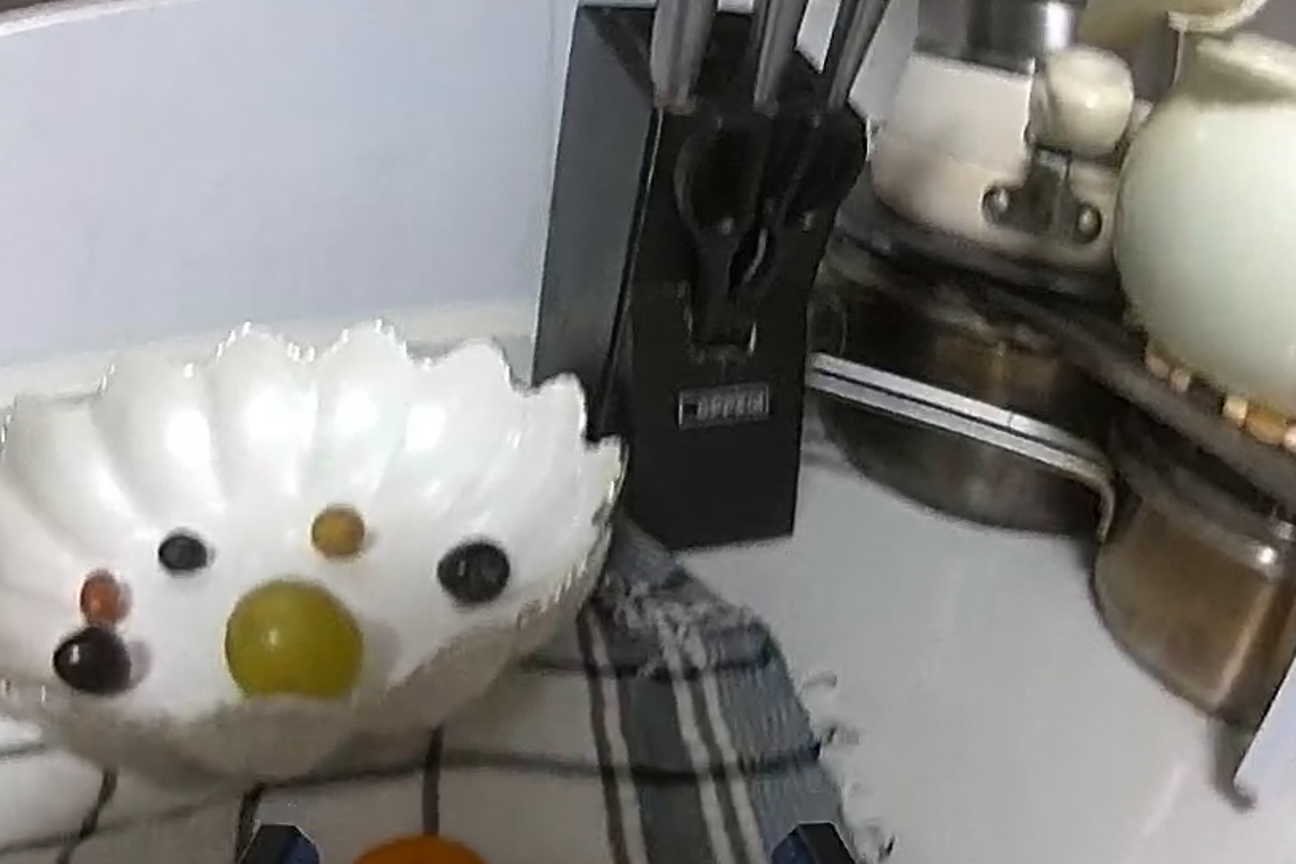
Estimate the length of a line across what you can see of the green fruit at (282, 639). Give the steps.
Real span ≈ 4.6 cm
Endpoints: (225, 639), (361, 639)
Span in the image = 361 - 225 = 136 px
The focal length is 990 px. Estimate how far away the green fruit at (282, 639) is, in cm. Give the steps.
Distance from the camera = focal length * real span / span in the image = 990 * 4.6 / 136 = 33.5 cm
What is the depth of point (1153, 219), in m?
0.285
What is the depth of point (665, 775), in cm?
32.4
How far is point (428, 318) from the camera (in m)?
0.540
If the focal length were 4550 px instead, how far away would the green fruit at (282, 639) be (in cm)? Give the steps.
Distance from the camera = focal length * real span / span in the image = 4550 * 4.6 / 136 = 153.9 cm
